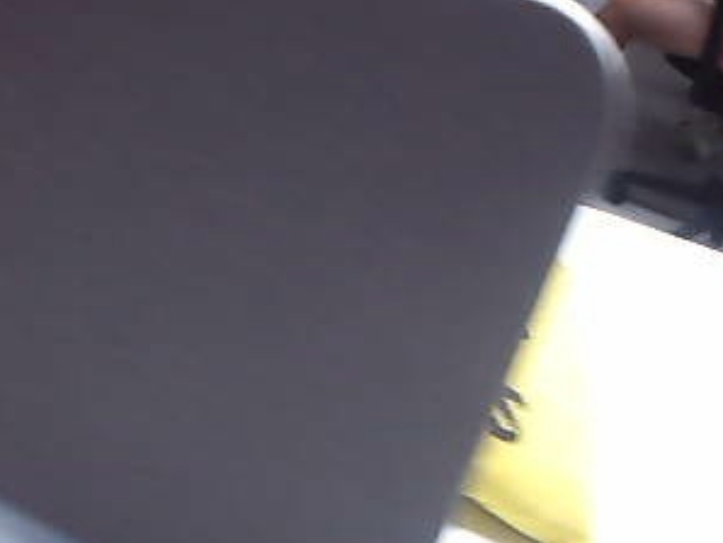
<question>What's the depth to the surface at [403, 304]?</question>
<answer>Roughly 34.6 centimetres</answer>
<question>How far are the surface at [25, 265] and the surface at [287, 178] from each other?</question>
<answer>Roughly 9.6 centimetres</answer>
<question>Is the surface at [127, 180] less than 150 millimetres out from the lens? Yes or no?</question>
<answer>No</answer>
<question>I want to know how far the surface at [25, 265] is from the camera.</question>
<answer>Roughly 36.4 centimetres</answer>
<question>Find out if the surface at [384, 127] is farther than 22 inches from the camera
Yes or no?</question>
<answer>No</answer>
